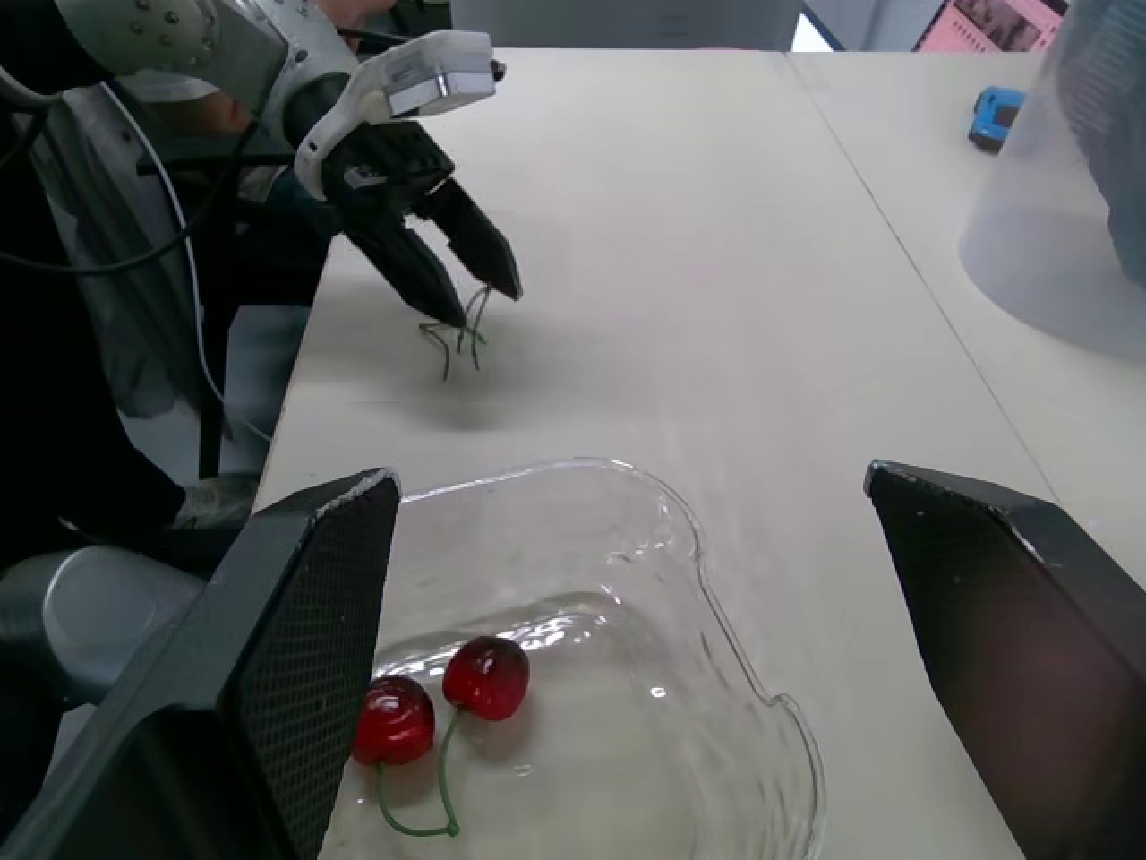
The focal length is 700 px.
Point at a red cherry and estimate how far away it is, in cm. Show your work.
Position in the image: (487, 672)
Edges: (452, 661), (524, 691)
Apparent span = √((524 − 452)² + (691 − 661)²) = 78 px
Actual span ≈ 2.9 cm
Distance = focal length × actual span / apparent span = 700 × 2.9 / 78 = 26.0 cm
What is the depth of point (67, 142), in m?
0.80
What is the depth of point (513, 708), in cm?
25.3
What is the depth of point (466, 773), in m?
0.25
